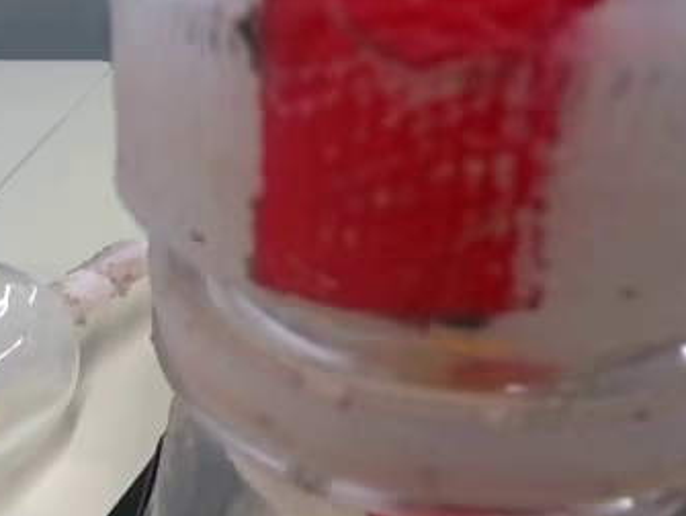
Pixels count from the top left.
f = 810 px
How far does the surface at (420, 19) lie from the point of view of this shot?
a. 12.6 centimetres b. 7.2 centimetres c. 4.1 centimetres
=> a. 12.6 centimetres
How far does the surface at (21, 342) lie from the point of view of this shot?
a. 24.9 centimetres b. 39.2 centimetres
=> a. 24.9 centimetres
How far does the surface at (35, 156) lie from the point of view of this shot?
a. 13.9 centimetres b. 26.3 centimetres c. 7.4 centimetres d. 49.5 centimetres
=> d. 49.5 centimetres
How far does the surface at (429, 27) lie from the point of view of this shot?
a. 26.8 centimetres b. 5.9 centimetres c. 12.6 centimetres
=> c. 12.6 centimetres
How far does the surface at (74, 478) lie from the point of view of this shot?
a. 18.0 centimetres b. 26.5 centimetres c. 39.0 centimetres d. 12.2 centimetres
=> b. 26.5 centimetres
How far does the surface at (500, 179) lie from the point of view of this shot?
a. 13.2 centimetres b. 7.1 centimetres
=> a. 13.2 centimetres
